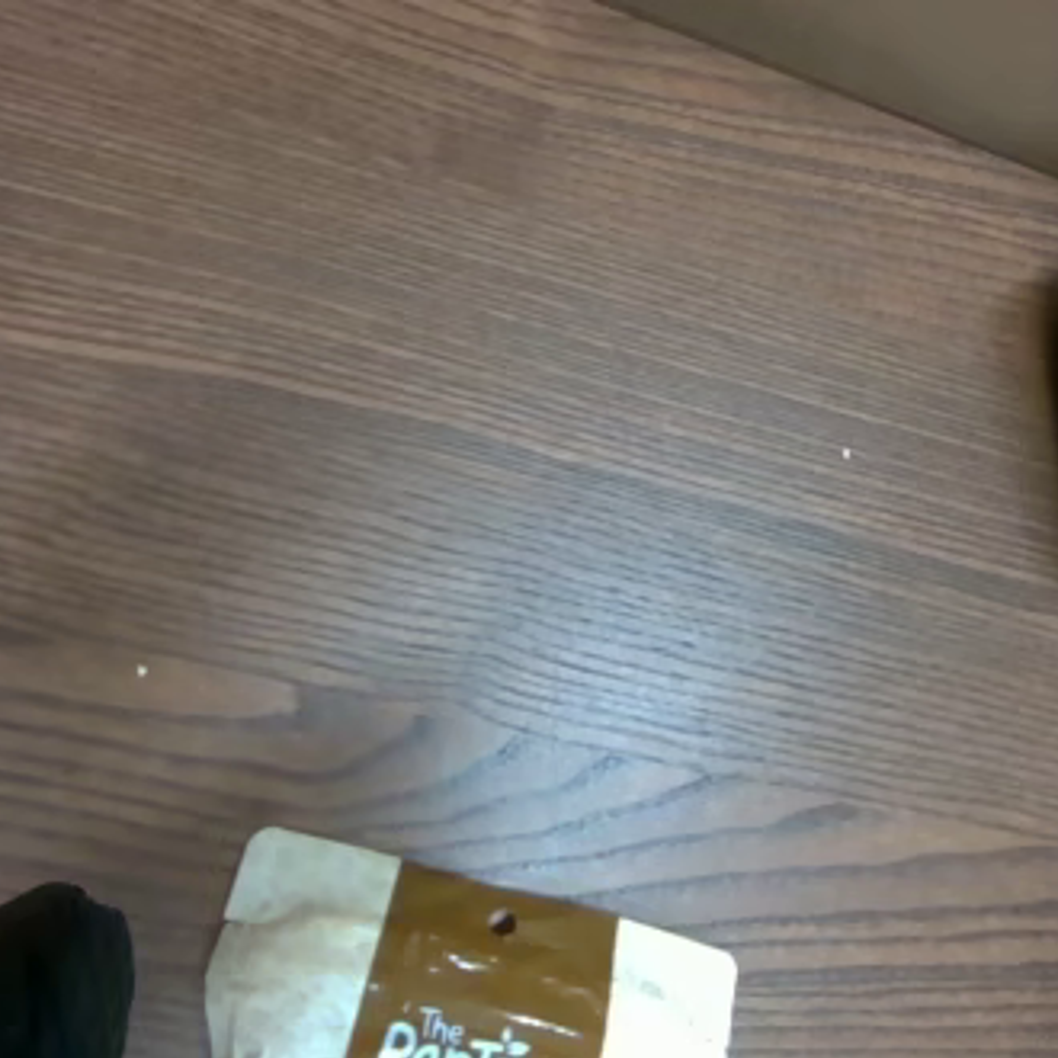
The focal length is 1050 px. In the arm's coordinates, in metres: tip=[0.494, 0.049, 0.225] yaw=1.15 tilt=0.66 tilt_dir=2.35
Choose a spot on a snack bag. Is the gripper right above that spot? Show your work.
Snack bag: at (456, 1014)
Where the gripper would land: (399, 800)
Gap right in the image ≈ 0.015 m
Gap up in the image ≈ -0.057 m
Image right, in the arm's axes = (cos(yaw), sin(yaw)) = (cos(1.15), sin(1.15)) = (0.408, 0.913)
Image up, in the arm's axes = (-sin(yaw), cos(yaw)) = (-0.913, 0.408)
Move = gap right × image right + gap up × image up = 0.015 × (0.408, 0.913) + (-0.057) × (-0.913, 0.408) = (0.058, -0.010) m
Target = tip + move = (0.494, 0.049) + (0.058, -0.010) = (0.552, 0.039) m
Distance to move = √(0.058² + (-0.010)²) = 0.059 m
Lined up (within 0.02 m)? 0.059 ≥ 0.02, so no
